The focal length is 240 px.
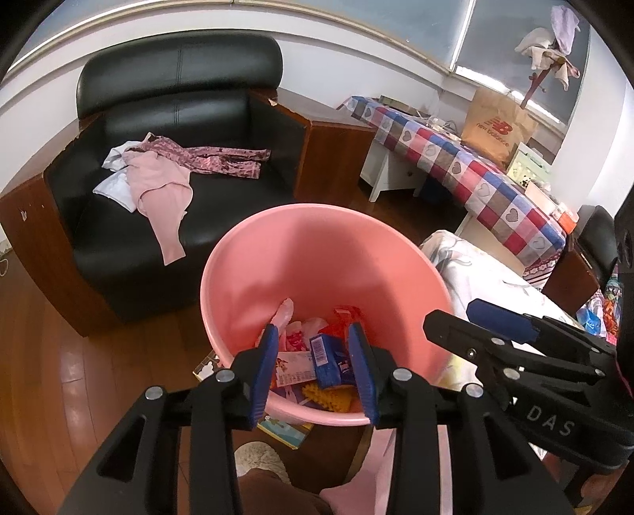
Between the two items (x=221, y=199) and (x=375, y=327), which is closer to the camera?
(x=375, y=327)

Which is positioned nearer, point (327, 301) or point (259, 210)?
point (327, 301)

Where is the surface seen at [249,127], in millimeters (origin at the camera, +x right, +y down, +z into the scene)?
(-238, -509, 750)

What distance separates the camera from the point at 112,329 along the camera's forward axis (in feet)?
1.811

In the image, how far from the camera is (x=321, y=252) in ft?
1.002

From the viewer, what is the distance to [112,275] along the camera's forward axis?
0.381 m

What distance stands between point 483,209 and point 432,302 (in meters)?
0.806

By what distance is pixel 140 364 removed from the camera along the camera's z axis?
20.73 inches

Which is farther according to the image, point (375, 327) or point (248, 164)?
point (248, 164)

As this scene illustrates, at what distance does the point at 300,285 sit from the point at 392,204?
1.227 meters

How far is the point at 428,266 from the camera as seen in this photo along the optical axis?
0.239m

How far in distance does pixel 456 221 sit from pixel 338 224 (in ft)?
5.080

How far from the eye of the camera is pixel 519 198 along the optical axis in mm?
626

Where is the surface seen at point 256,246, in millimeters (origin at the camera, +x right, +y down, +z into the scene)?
(-61, -24, 250)

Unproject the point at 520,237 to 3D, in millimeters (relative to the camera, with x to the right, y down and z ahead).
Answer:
(759, -118, 657)

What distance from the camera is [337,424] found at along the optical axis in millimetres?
122

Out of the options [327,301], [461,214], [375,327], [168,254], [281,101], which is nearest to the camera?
[375,327]

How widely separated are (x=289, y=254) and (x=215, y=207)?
289 mm

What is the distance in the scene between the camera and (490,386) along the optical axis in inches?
2.67

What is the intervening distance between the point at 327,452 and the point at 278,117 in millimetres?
868

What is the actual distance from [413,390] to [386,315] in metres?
0.240

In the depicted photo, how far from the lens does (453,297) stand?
0.262 meters

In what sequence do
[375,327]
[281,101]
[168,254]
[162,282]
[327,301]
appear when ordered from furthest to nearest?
[281,101], [162,282], [168,254], [327,301], [375,327]
